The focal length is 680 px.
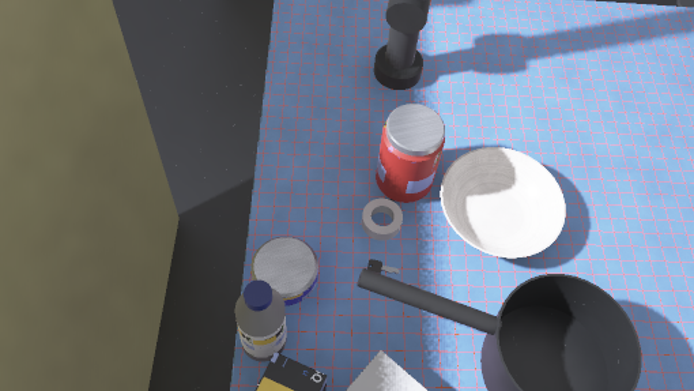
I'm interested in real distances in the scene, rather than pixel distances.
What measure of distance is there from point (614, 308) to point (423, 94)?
1.455 ft

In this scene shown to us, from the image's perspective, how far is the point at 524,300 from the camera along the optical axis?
0.878 metres

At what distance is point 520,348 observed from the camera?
873mm

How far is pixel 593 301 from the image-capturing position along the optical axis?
0.842 meters

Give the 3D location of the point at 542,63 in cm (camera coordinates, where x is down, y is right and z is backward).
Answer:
(-22.4, 33.2, -112.8)

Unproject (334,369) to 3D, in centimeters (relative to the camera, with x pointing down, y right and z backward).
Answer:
(21.1, -1.4, -85.4)

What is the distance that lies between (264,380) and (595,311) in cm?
41.3

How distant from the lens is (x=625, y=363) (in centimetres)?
81.4

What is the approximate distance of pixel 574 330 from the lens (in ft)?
2.914

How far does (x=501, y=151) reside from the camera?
3.222 ft

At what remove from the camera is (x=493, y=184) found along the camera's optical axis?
99.4 centimetres

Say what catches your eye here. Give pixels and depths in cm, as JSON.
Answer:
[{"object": "bottle", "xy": [261, 320], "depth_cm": 75.8}, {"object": "jar", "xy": [410, 153], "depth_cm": 86.9}]

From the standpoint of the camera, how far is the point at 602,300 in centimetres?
82.9
